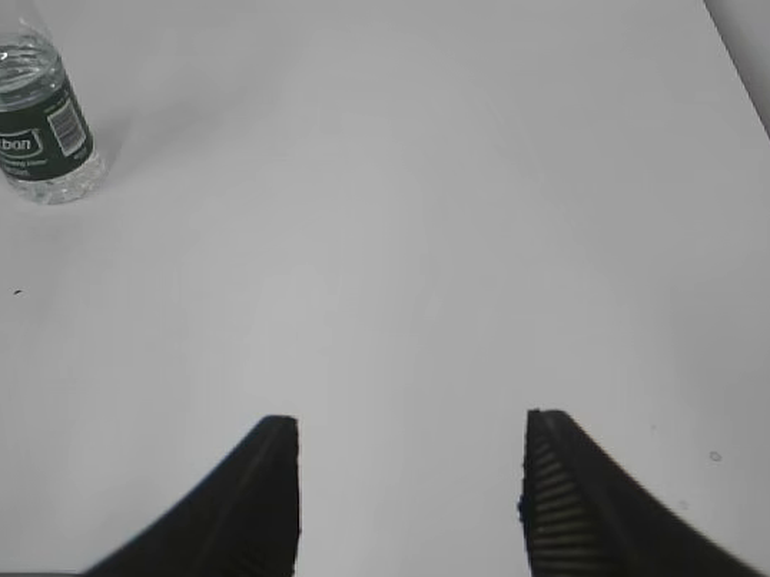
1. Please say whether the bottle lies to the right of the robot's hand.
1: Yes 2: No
2
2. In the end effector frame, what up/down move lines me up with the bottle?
Up by 0.4 centimetres.
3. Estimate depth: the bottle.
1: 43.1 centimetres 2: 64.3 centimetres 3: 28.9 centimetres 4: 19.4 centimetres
1
